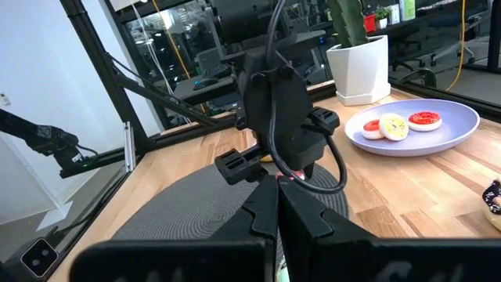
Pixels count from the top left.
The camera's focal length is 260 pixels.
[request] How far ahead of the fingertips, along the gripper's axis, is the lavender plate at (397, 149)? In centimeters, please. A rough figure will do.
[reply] 25
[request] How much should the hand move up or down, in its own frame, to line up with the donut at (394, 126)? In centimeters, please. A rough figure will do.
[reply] down by 7
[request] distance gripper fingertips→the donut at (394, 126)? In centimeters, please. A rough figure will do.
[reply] 39
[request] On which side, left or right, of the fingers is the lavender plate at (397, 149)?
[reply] right
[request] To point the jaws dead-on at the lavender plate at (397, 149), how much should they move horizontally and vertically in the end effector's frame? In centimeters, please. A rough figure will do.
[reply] right by 20 / down by 8
